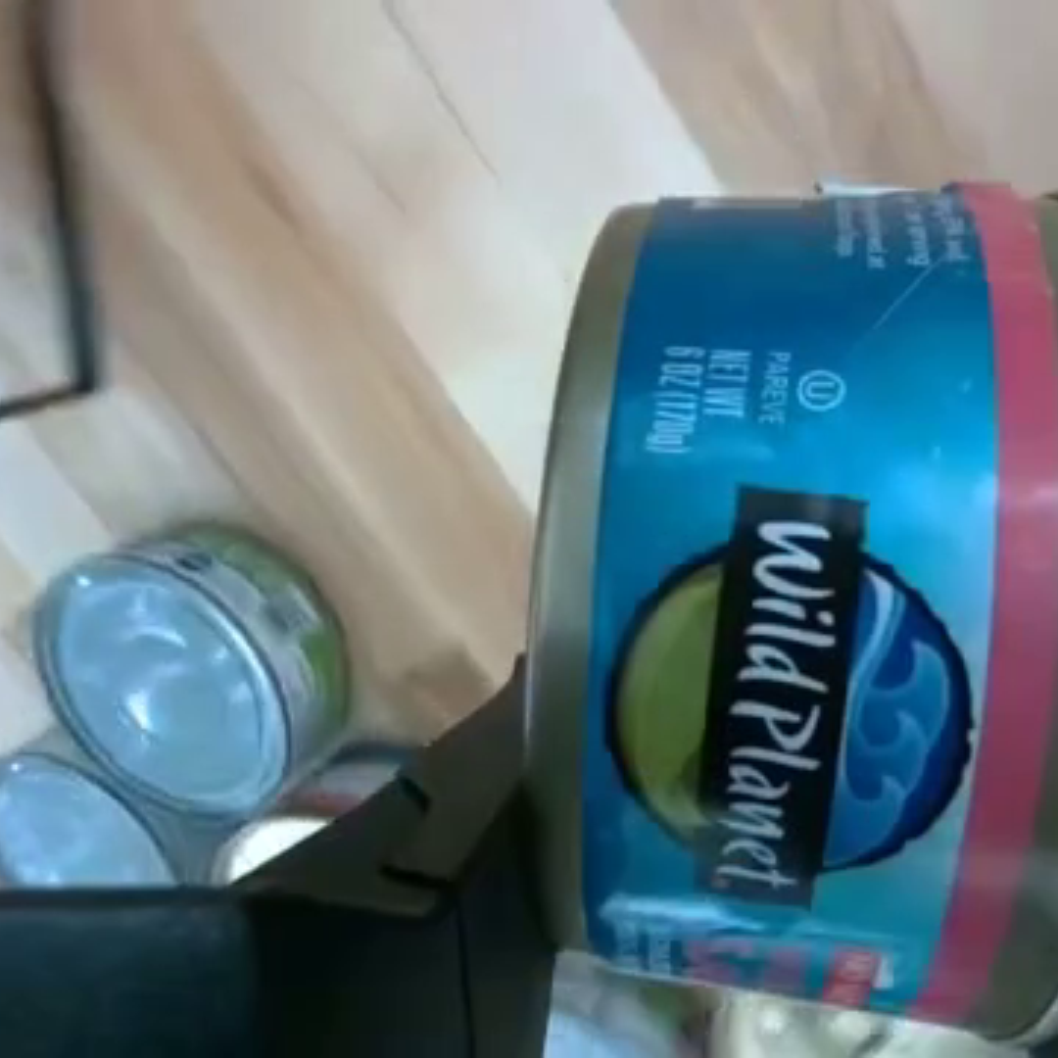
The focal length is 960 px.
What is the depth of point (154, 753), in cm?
26.7
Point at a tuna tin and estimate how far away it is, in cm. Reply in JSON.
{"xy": [856, 650], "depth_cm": 6.5}
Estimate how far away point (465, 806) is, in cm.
6.9
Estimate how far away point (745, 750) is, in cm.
6.7
